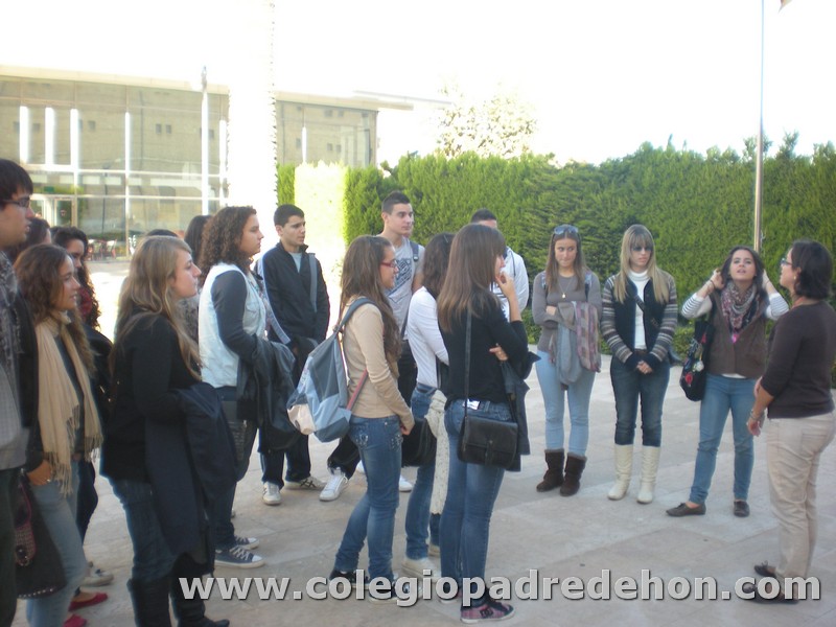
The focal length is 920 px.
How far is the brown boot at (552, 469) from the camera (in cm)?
574.3
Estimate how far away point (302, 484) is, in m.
5.727
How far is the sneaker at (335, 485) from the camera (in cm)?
555.4
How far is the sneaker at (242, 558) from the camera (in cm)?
436.6
